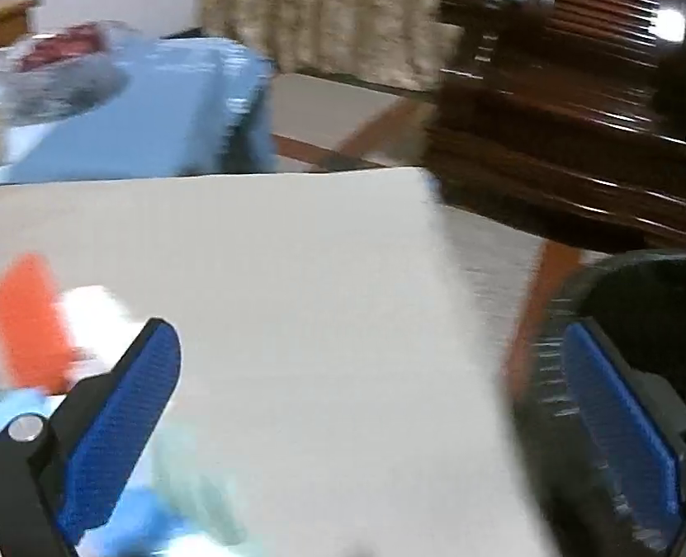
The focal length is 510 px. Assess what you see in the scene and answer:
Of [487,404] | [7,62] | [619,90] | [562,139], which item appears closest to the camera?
[487,404]

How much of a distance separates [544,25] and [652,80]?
1.360ft

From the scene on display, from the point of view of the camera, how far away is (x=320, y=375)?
0.322 meters

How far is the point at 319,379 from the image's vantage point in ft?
1.044

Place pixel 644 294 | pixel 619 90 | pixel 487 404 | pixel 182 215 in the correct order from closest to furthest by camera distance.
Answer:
pixel 487 404, pixel 644 294, pixel 182 215, pixel 619 90

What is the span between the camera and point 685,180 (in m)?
1.015

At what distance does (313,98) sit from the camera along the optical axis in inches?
78.38

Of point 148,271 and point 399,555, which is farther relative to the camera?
point 148,271

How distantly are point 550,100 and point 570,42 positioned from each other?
0.506m

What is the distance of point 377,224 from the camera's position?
451 millimetres

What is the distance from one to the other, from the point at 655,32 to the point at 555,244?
0.834 meters

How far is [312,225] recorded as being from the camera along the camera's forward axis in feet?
1.455

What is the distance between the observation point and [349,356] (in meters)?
0.334

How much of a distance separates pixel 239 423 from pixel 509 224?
1180 mm

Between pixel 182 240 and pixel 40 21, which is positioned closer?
pixel 182 240

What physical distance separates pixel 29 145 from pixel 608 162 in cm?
118.8

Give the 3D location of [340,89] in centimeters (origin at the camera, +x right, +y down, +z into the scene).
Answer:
(-1.6, -80.9, 208.1)

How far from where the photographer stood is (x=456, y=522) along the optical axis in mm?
244

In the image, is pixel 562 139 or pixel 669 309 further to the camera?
pixel 562 139

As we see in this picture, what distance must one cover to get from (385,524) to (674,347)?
313mm

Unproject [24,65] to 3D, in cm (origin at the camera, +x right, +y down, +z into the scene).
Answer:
(-46.0, -27.6, 57.0)

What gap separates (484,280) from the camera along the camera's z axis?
1.145 meters

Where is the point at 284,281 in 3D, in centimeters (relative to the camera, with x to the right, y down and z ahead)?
(-4.5, 0.3, 38.8)
